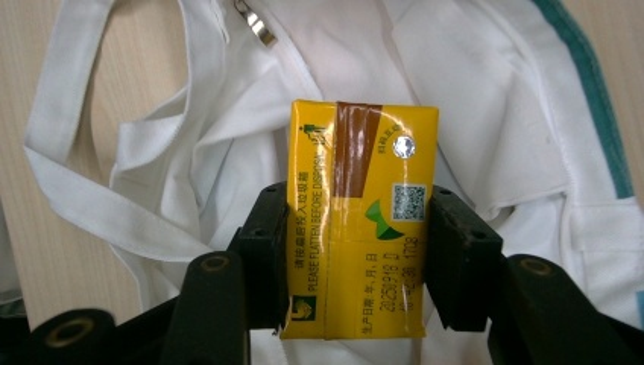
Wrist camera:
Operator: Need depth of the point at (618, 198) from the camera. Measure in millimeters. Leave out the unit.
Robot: 170
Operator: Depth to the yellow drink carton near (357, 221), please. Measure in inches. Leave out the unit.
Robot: 3.0
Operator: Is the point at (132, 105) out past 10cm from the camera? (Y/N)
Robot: Y
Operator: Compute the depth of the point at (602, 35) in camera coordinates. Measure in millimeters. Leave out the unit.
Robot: 251
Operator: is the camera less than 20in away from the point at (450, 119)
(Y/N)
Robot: Y
